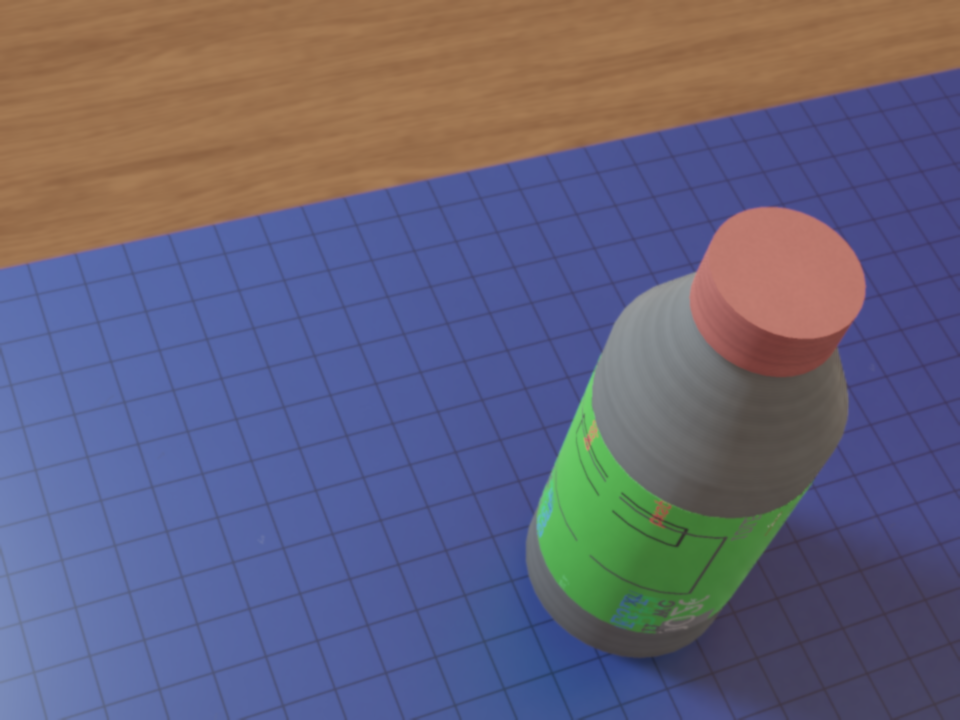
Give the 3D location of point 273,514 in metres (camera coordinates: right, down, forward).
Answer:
(-0.050, 0.038, 0.385)

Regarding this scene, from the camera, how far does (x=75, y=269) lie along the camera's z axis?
16.30 inches

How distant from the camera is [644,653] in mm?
379

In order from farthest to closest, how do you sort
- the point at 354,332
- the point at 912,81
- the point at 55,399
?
the point at 912,81
the point at 354,332
the point at 55,399

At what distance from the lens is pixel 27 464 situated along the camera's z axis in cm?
38.2

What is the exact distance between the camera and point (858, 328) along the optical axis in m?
0.447

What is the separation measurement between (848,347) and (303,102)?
116.5 cm

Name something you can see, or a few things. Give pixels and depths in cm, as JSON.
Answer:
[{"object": "bottle", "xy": [697, 435], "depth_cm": 30.6}]

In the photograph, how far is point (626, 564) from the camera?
13.56 inches

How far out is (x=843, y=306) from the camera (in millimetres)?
290

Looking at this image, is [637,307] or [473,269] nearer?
[637,307]

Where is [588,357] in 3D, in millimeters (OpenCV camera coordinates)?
(29, -1, 426)

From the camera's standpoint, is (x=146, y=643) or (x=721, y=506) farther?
(x=146, y=643)

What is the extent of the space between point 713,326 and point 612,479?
0.049 meters

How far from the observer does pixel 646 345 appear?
311 mm

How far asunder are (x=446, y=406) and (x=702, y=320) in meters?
0.126

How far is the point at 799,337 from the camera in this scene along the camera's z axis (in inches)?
11.22

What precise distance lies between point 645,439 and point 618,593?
57 millimetres
